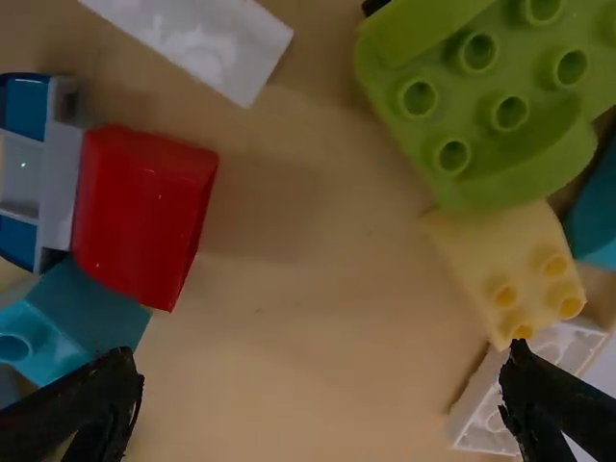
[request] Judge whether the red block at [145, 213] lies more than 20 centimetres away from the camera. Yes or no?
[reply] no
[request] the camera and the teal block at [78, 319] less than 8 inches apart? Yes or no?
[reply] yes
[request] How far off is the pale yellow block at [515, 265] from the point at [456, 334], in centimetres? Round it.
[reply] 4 centimetres
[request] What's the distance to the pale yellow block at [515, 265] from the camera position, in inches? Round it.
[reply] 4 inches
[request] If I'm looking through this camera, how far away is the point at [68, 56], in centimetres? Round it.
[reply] 9 centimetres
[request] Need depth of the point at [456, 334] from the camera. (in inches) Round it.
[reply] 6 inches
